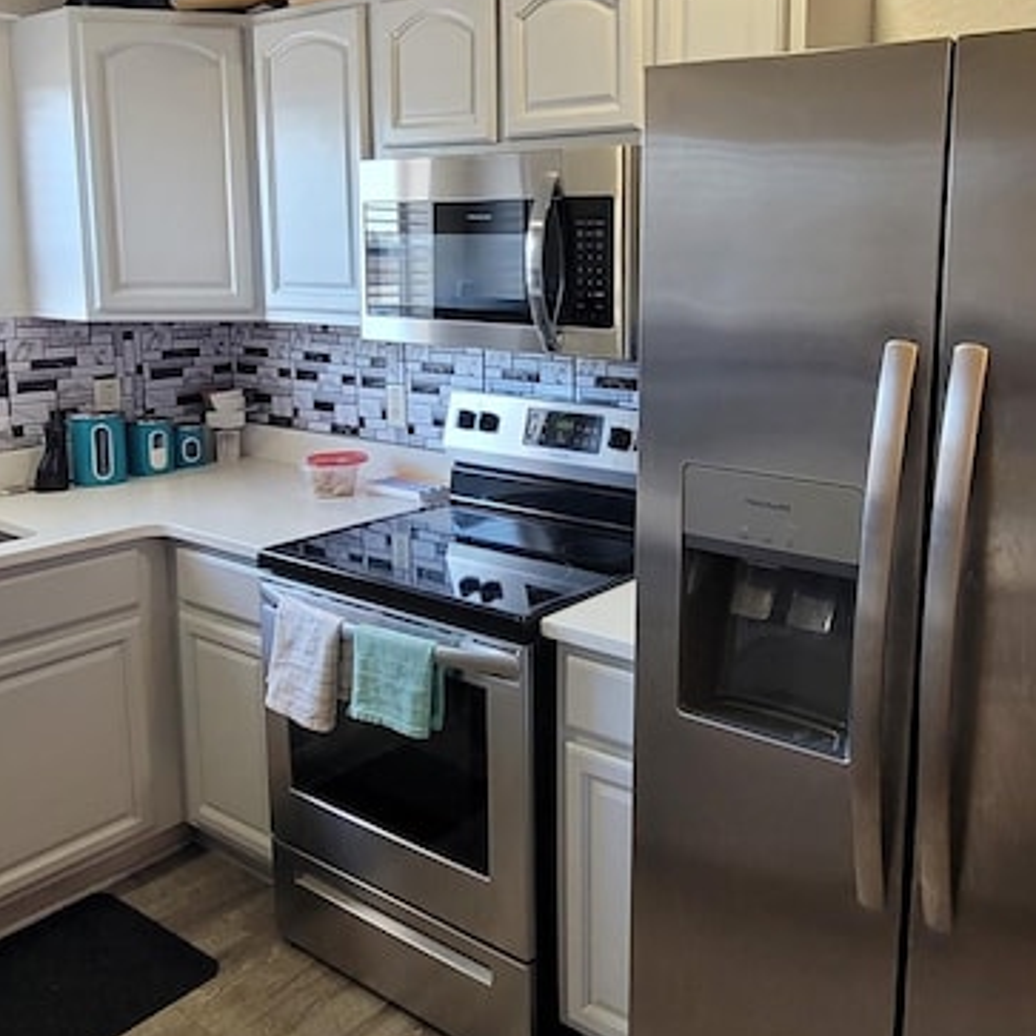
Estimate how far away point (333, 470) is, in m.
2.688
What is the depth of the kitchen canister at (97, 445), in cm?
281.2
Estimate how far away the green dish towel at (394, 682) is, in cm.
188.6
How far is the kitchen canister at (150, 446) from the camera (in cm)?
292.4
